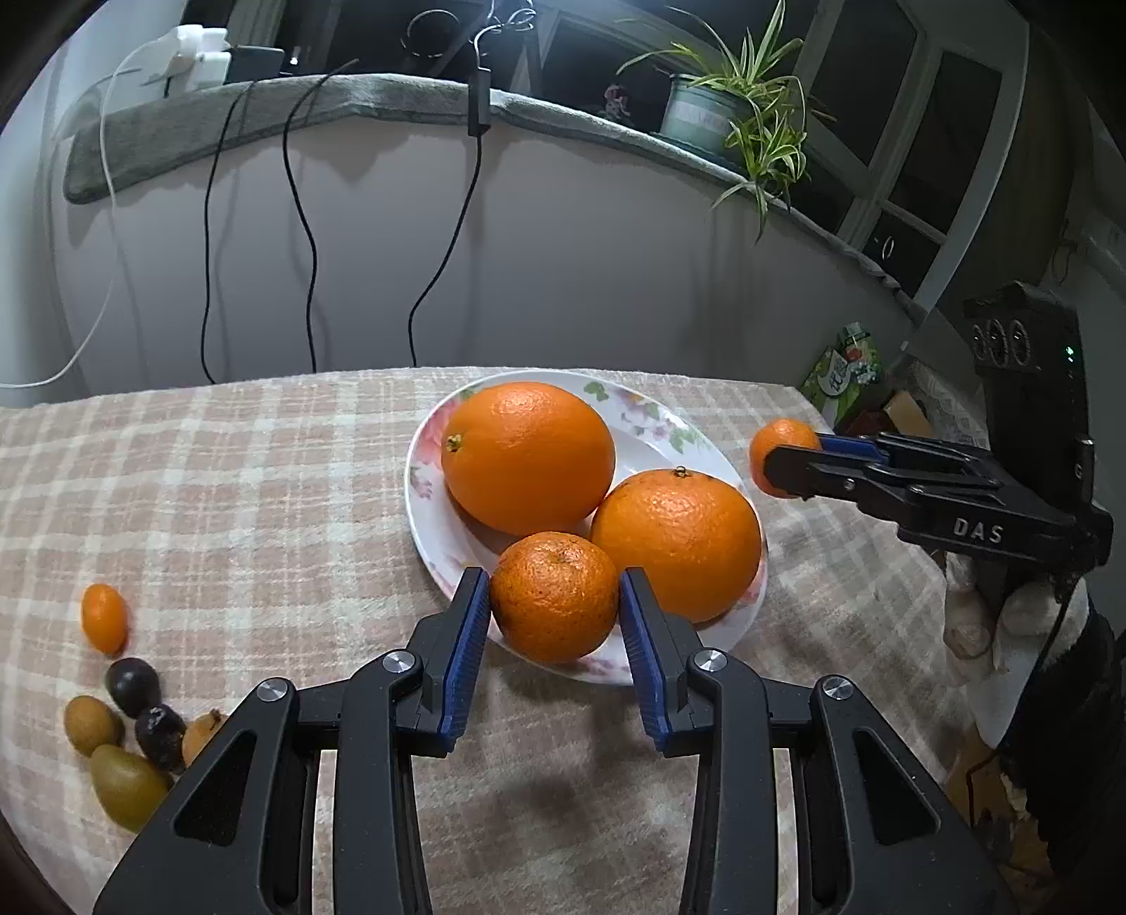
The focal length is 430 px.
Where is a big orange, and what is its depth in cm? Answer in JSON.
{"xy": [526, 452], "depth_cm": 15.7}
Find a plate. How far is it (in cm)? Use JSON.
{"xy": [651, 436], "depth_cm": 25.3}
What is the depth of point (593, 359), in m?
0.560
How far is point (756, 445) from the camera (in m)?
0.183
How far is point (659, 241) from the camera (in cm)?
45.2
